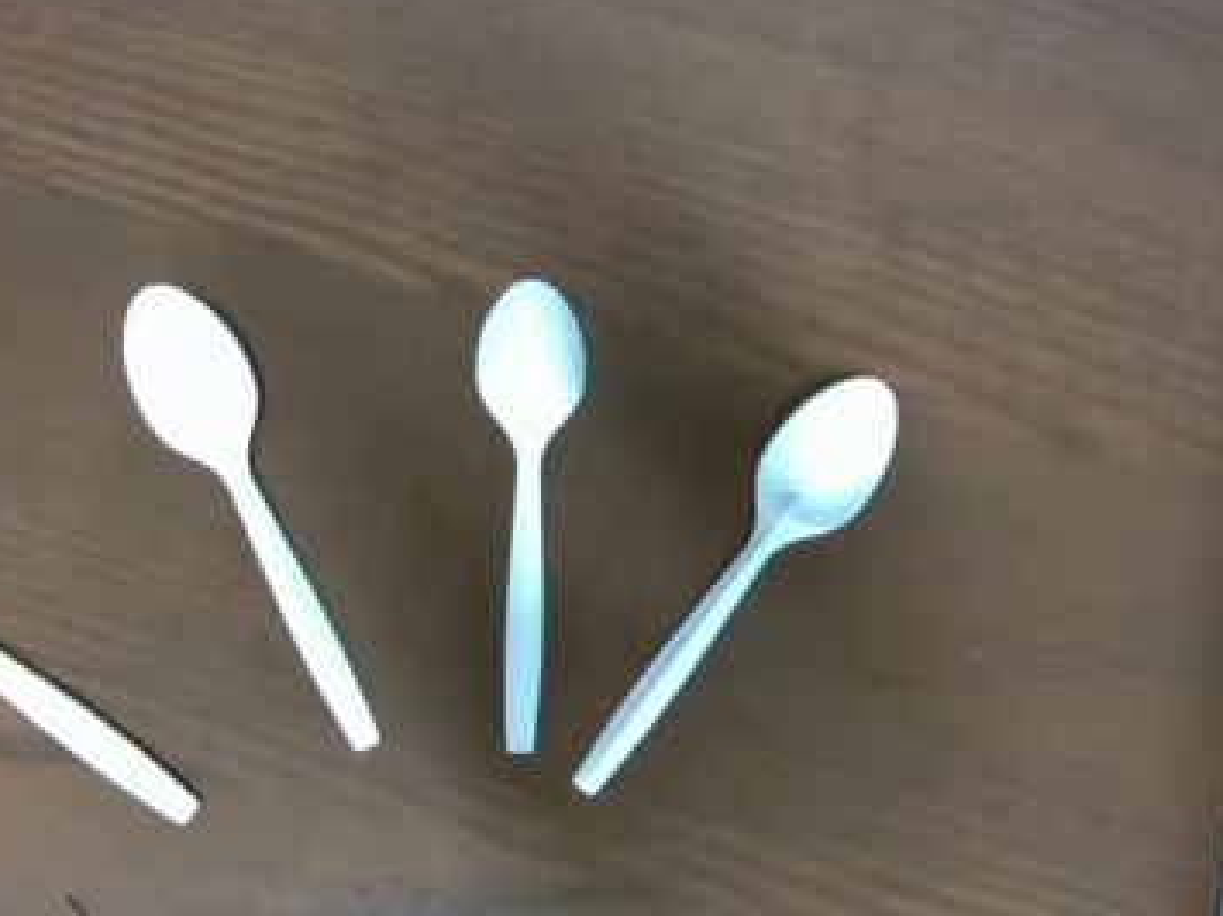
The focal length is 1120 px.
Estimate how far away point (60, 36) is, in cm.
41.3
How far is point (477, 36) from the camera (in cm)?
42.7
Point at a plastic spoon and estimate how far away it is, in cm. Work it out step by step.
Location: (191, 373)
Endpoints: (145, 287), (375, 746)
Size in pixels = sqrt((375 - 145)**2 + (746 - 287)**2) = 513 px
Real size ~ 17.0 cm
Depth = focal length * real size / size in pixels = 1120 * 17.0 / 513 = 37.1 cm
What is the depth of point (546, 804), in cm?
34.6
